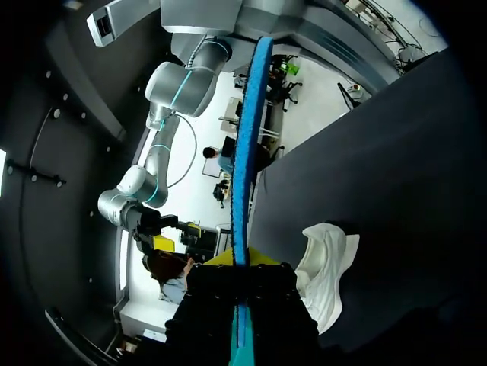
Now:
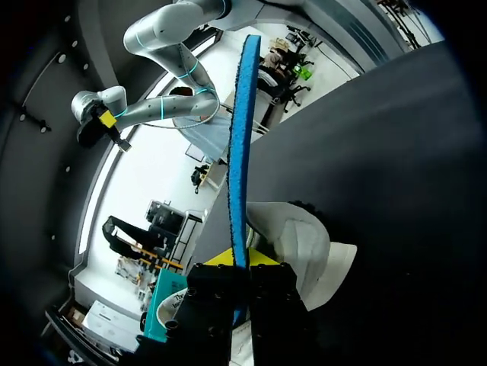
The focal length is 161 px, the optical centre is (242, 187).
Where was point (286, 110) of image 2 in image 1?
[285, 110]
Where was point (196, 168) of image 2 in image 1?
[217, 185]
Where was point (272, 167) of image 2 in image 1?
[300, 188]
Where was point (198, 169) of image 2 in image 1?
[219, 185]
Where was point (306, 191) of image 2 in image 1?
[329, 206]
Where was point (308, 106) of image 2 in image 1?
[317, 135]
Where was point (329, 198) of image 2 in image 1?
[343, 210]
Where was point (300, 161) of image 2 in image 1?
[321, 184]
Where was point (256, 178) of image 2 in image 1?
[290, 196]
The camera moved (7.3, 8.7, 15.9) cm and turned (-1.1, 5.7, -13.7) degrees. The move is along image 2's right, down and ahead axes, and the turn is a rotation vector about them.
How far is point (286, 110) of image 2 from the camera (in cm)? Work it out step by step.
Same point in image 1: (285, 110)
Lens distortion: too large to triangulate
Estimated depth ≈ 273.7 cm
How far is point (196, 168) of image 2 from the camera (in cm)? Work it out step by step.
Same point in image 1: (217, 185)
Lens distortion: small
With the camera's turn undone = (217, 185) rotated by (1.1, -5.7, 13.7) degrees = (202, 174)
Disparity in x = 202 - 196 = 6 px, too small to triangulate
Estimated depth ≈ 269.2 cm
